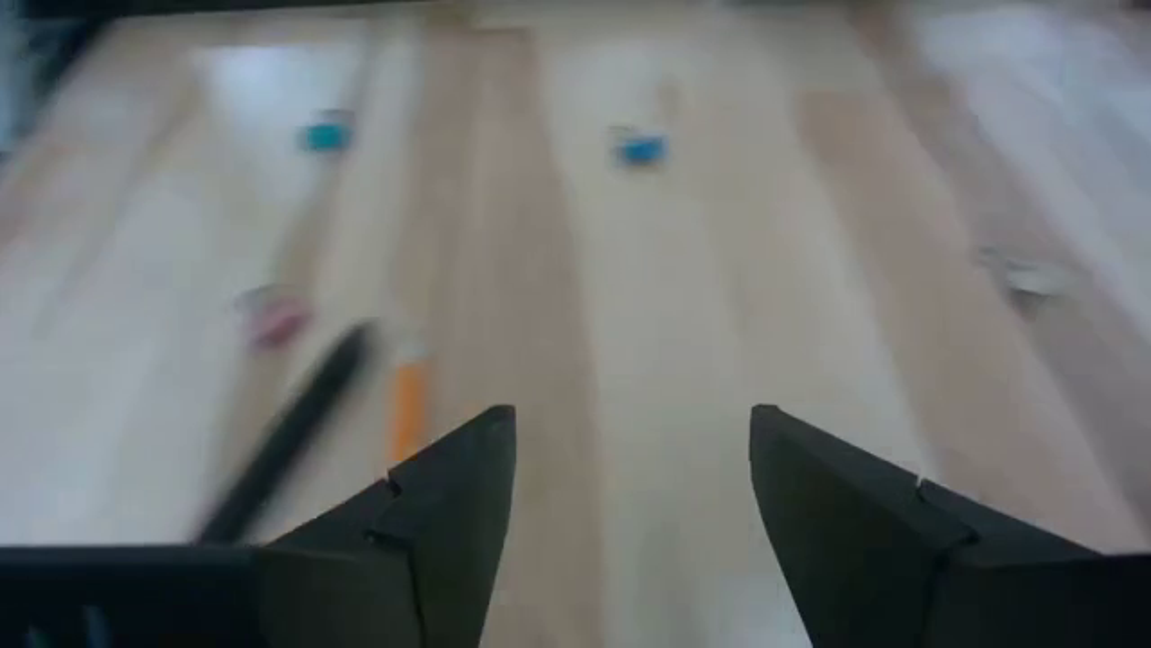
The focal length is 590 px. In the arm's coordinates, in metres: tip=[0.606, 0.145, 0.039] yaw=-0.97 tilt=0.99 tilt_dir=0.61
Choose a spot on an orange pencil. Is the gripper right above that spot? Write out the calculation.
Orange pencil: pixel (409, 413)
Spot straight below the gripper: (625, 511)
Error right in the picture: about -0.060 m
Error up in the picture: about 0.028 m
Picture right, in the arm's axes = (cos(yaw), sin(yaw)) = (cos(-0.97), sin(-0.97)) = (0.565, -0.825)
Picture up, in the arm's axes = (-sin(yaw), cos(yaw)) = (0.825, 0.565)
Move = error right * picture right + error up * picture up = -0.060 * (0.565, -0.825) + 0.028 * (0.825, 0.565) = (-0.011, 0.065) m
New position = tip + move = (0.606, 0.145) + (-0.011, 0.065) = (0.595, 0.210) m
Distance to move = sqrt((-0.011)^2 + 0.065^2) = 0.066 m
Lined up (within 0.02 m)? 0.066 >= 0.02, so no
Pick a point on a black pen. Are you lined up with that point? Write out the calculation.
Black pen: pixel (288, 441)
Spot straight below the gripper: (625, 511)
Error right in the picture: about -0.091 m
Error up in the picture: about 0.019 m
Picture right, in the arm's axes = (cos(yaw), sin(yaw)) = (cos(-0.97), sin(-0.97)) = (0.565, -0.825)
Picture up, in the arm's axes = (-sin(yaw), cos(yaw)) = (0.825, 0.565)
Move = error right * picture right + error up * picture up = -0.091 * (0.565, -0.825) + 0.019 * (0.825, 0.565) = (-0.036, 0.086) m
New position = tip + move = (0.606, 0.145) + (-0.036, 0.086) = (0.570, 0.231) m
Distance to move = sqrt((-0.036)^2 + 0.086^2) = 0.093 m
Lined up (within 0.02 m)? 0.093 >= 0.02, so no
